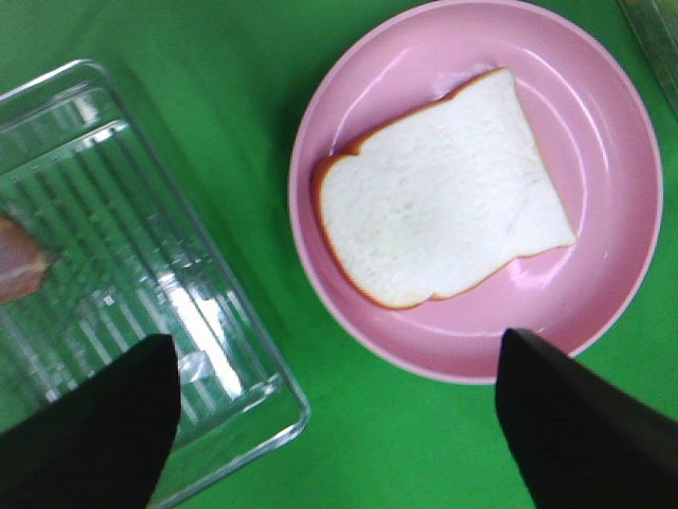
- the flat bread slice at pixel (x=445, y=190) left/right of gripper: right
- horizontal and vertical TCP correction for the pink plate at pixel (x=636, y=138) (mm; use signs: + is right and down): [+172, -16]
